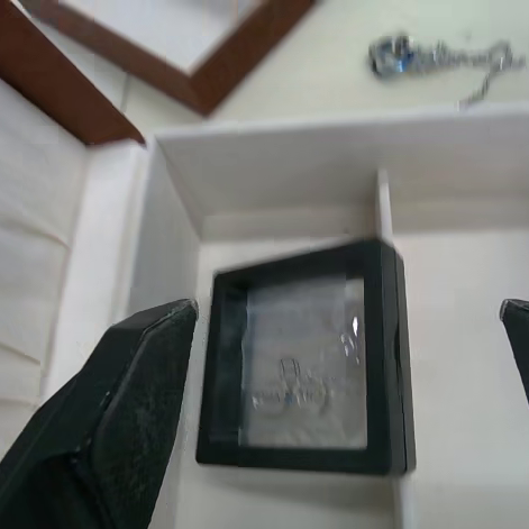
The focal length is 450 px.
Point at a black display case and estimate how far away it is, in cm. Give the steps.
Position in the image: (306, 384)
Endpoints: (306, 254), (306, 470)
Span in the image = 470 - 254 = 216 px
Real span ≈ 6.8 cm
Distance from the camera = focal length · real span / span in the image = 450 · 6.8 / 216 = 14.2 cm
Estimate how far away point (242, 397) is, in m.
0.156
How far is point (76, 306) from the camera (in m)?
0.137
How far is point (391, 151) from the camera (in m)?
0.154
